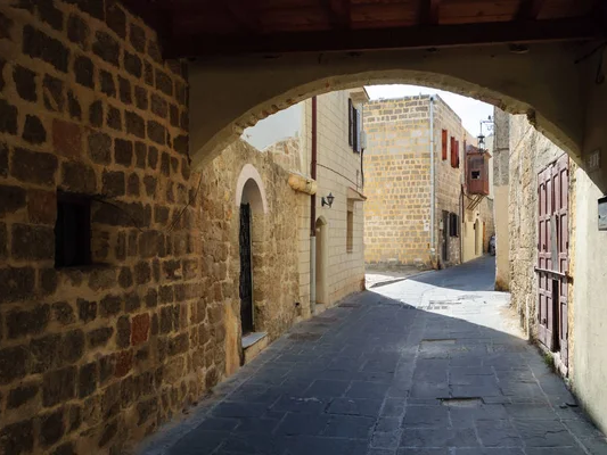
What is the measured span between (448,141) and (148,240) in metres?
18.9

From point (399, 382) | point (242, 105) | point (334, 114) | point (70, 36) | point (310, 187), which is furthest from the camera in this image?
point (334, 114)

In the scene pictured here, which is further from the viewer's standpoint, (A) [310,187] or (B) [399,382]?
(A) [310,187]

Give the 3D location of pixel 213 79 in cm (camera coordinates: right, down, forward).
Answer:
(-75, -124, 462)

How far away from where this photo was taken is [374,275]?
18387 millimetres

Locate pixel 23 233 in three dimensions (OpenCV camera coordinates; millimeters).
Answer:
(-1353, 30, 2680)

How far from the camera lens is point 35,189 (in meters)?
2.77

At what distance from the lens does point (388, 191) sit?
20063 millimetres

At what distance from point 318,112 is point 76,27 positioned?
294 inches

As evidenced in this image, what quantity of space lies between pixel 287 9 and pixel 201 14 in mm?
653

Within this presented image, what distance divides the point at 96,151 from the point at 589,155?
3.39 meters

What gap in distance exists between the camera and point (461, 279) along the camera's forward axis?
16.2 meters

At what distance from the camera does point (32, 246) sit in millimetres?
2742

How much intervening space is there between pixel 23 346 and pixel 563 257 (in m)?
4.60

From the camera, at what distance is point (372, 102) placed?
19.9m

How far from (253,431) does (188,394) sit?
0.82 meters

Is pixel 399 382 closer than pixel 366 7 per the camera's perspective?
No

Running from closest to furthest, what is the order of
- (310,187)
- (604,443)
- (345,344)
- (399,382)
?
(604,443), (399,382), (345,344), (310,187)

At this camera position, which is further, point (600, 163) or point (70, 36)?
point (600, 163)

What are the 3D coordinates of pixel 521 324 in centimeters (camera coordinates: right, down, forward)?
(321, 144, 806)

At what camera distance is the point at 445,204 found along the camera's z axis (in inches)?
842

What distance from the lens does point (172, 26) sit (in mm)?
4215

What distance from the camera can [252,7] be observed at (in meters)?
3.83
